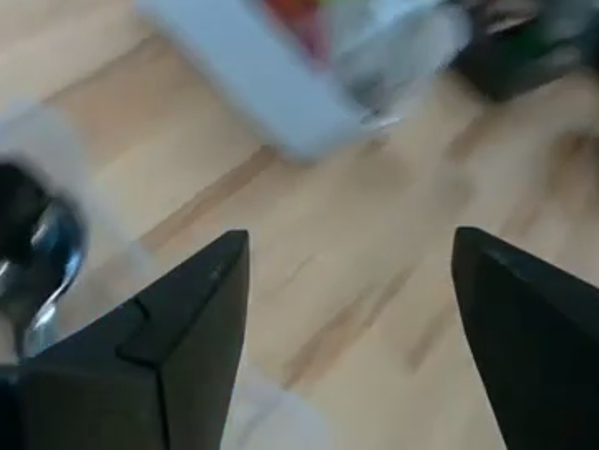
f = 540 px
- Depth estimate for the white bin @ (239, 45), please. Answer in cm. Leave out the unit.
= 32.4
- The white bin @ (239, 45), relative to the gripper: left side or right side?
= left
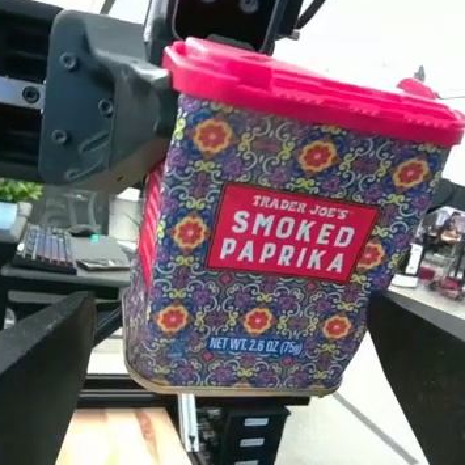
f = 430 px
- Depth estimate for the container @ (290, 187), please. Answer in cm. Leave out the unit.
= 8.9
